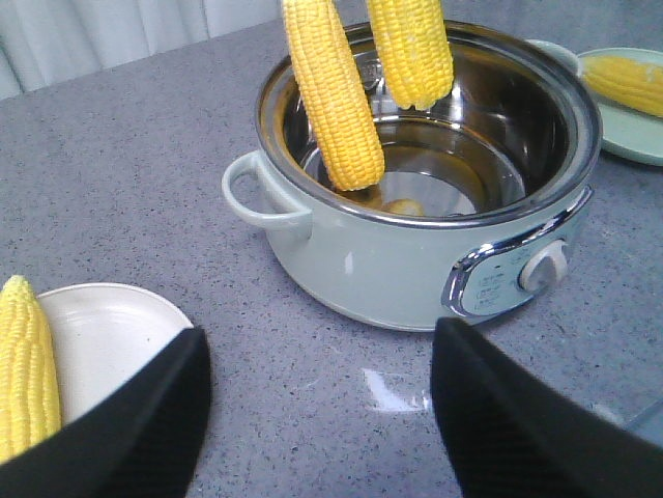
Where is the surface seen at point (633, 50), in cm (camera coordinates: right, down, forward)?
(35.8, -20.2, 59.3)

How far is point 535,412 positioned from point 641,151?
0.487m

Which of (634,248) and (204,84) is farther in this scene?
(204,84)

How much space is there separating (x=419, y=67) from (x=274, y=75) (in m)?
0.108

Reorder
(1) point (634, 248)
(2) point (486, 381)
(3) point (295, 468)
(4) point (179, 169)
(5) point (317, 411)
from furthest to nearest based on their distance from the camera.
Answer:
1. (4) point (179, 169)
2. (1) point (634, 248)
3. (5) point (317, 411)
4. (3) point (295, 468)
5. (2) point (486, 381)

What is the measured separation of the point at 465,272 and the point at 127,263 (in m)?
0.288

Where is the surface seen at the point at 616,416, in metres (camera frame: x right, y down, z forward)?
(0.198, 0.127, 0.347)

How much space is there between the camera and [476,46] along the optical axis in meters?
0.417

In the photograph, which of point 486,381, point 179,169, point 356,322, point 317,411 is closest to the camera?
point 486,381

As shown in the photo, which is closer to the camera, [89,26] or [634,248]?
[634,248]

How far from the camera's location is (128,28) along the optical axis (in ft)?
2.123

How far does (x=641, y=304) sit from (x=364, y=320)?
8.80 inches

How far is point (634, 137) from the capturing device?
523 mm

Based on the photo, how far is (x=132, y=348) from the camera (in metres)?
0.382

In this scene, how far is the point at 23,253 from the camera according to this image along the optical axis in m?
0.456

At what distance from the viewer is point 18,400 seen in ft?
1.014

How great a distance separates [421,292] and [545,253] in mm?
77

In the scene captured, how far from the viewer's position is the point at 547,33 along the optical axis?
687mm

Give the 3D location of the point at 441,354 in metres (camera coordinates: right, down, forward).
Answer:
(0.027, 0.028, 0.113)

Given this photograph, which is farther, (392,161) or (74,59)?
(74,59)

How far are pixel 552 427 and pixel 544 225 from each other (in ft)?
0.826

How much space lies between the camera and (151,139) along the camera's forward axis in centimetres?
56.0

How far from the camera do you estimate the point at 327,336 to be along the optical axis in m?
0.392
